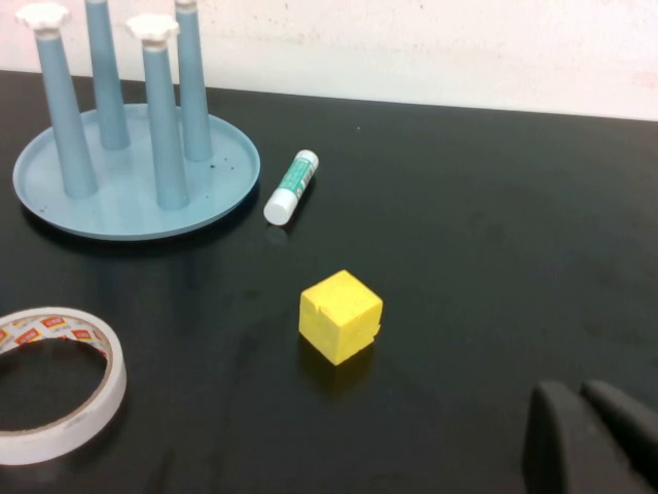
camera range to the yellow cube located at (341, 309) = 39 centimeters
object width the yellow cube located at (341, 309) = 6 centimeters
